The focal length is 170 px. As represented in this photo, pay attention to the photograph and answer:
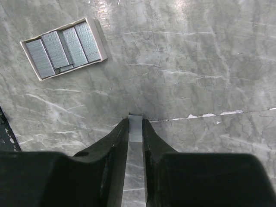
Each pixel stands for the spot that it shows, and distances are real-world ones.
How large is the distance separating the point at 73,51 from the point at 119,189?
0.321 ft

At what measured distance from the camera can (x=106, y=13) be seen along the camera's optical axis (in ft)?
0.396

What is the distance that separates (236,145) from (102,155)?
0.437ft

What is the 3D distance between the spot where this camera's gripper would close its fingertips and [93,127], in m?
0.040

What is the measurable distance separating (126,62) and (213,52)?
0.216 feet

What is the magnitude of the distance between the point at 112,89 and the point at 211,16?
91 mm

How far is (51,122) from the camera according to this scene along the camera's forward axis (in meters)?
0.157

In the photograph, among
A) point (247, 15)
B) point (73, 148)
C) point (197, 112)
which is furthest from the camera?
point (73, 148)

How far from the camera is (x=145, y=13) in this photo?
0.119 m

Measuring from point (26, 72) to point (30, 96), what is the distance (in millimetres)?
21

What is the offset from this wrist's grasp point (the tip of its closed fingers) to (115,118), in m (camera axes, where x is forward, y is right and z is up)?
(0.002, -0.017, 0.004)

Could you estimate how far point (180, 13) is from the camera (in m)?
0.118

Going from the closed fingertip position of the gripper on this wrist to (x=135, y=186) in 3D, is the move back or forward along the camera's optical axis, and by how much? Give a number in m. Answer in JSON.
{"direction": "forward", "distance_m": 0.031}

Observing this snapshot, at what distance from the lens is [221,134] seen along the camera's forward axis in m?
0.151

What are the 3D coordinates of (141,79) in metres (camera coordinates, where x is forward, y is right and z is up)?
(0.137, 0.001, 0.018)

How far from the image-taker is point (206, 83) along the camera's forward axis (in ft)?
0.443

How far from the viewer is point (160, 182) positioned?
3.5 centimetres

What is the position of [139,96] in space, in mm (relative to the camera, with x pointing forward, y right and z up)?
(142, -1, 5)

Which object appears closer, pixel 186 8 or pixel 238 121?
pixel 186 8

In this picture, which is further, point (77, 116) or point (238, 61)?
point (77, 116)

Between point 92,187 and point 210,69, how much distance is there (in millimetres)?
116

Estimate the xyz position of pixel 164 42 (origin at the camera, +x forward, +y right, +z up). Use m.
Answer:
(0.126, 0.018, 0.044)

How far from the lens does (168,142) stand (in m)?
0.157

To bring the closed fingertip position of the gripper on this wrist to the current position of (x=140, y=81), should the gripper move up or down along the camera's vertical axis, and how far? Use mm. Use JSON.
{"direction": "up", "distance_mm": 36}

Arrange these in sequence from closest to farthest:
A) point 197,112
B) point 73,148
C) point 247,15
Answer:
point 247,15
point 197,112
point 73,148

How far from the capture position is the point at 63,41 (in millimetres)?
122

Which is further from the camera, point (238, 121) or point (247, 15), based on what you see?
point (238, 121)
